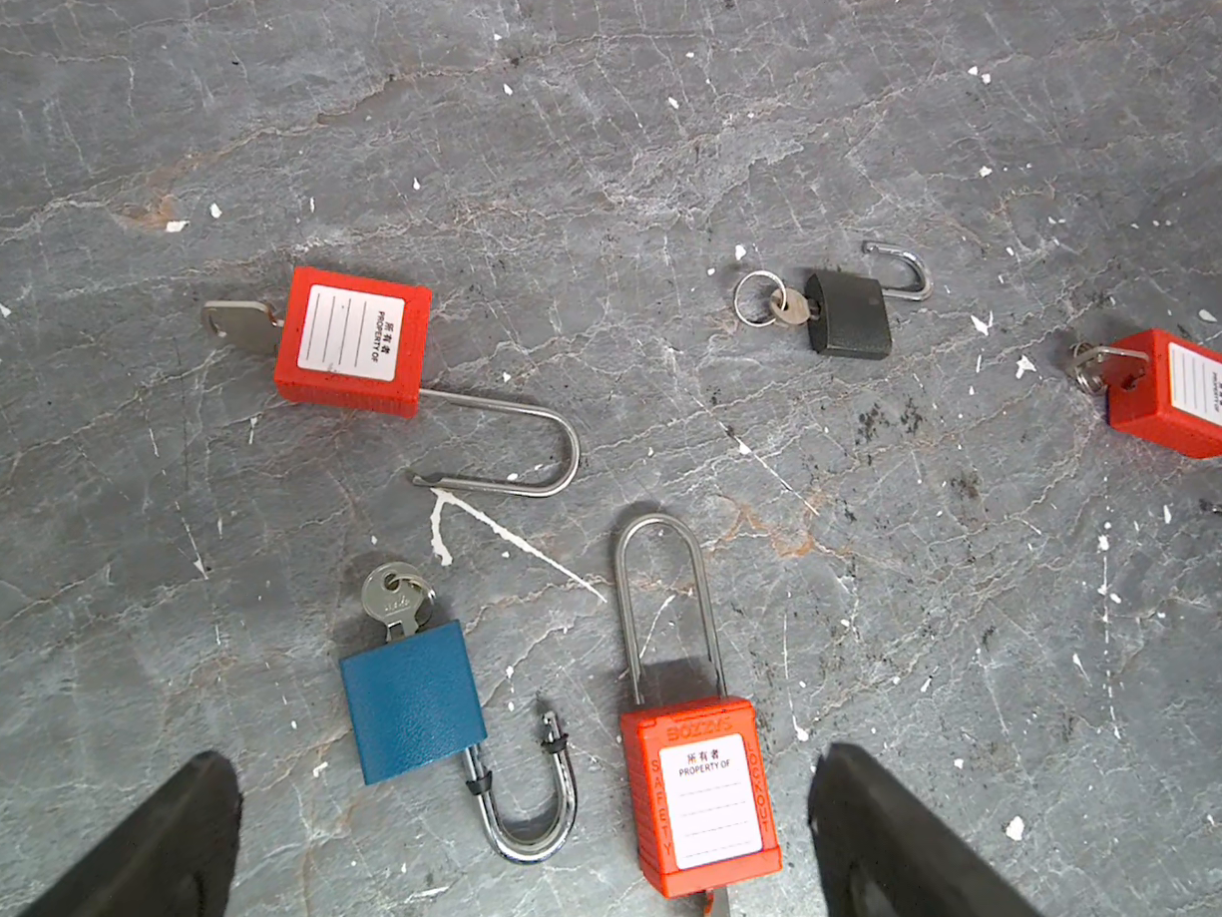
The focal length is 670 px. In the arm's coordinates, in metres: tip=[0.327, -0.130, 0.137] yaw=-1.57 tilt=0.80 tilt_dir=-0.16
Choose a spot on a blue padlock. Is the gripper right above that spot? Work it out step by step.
Blue padlock: pixel (411, 703)
Where the gripper would land: (459, 726)
Gap right in the image ≈ -0.014 m
Gap up in the image ≈ 0.006 m
Image right, in the arm's axes = (cos(yaw), sin(yaw)) = (cos(-1.57), sin(-1.57)) = (0.001, -1.000)
Image up, in the arm's axes = (-sin(yaw), cos(yaw)) = (1.000, 0.001)
Move = gap right × image right + gap up × image up = -0.014 × (0.001, -1.000) + 0.006 × (1.000, 0.001) = (0.006, 0.014) m
Goal = tip + move = (0.327, -0.130) + (0.006, 0.014) = (0.333, -0.116) m
Length of the move = √(0.006² + 0.014²) = 0.015 m
Lined up (within 0.02 m)? 0.015 < 0.02, so yes
